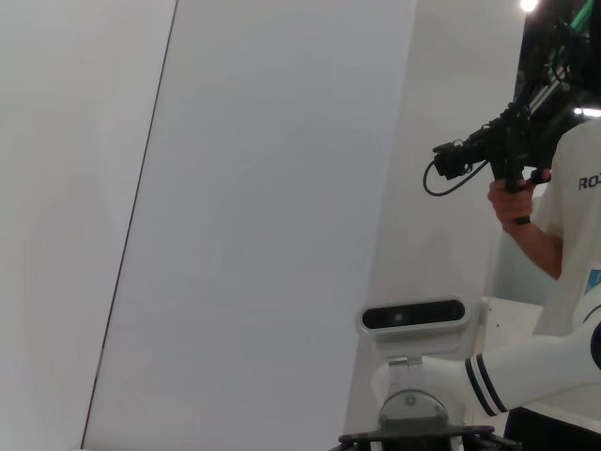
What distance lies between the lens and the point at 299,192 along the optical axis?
0.93 m

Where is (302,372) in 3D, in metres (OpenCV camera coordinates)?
(0.013, 0.226, 0.898)

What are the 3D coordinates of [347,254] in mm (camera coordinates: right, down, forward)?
(86, 42, 916)

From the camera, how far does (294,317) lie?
0.91 metres

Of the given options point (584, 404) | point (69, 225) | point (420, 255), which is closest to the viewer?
point (69, 225)

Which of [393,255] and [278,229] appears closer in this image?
[278,229]

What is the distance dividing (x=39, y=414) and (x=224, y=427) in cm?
26.8

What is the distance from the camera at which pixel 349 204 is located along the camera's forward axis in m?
0.92

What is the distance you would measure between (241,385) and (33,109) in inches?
19.64

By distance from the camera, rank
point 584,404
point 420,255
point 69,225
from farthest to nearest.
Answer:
point 420,255, point 584,404, point 69,225

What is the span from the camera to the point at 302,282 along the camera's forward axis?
911mm

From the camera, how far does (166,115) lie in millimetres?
936

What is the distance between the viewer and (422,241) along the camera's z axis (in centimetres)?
183.6

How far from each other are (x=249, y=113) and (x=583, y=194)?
0.68m

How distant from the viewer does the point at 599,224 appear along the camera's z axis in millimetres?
1083

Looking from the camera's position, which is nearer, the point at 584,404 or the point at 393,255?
the point at 584,404

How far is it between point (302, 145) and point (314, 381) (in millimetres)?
378

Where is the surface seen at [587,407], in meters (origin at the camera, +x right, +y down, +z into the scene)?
(0.515, 0.315, 1.015)

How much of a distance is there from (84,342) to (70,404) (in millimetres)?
90

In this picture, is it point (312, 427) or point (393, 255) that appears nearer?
point (312, 427)

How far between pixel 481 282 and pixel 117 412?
1.27 m

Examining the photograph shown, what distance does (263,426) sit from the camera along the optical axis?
2.913ft

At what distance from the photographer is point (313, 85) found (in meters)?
0.94
